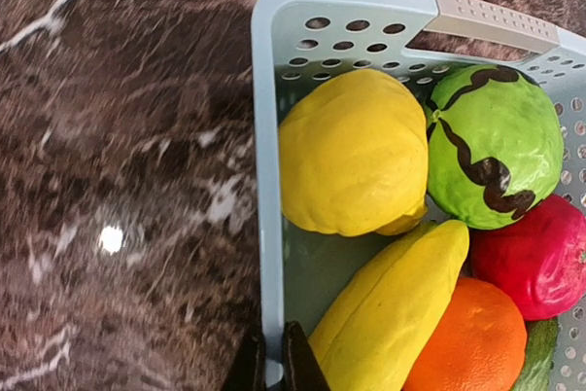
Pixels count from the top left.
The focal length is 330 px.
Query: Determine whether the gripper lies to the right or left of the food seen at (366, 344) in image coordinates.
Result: Left
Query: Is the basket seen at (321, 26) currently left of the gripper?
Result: Nope
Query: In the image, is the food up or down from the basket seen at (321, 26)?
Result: Down
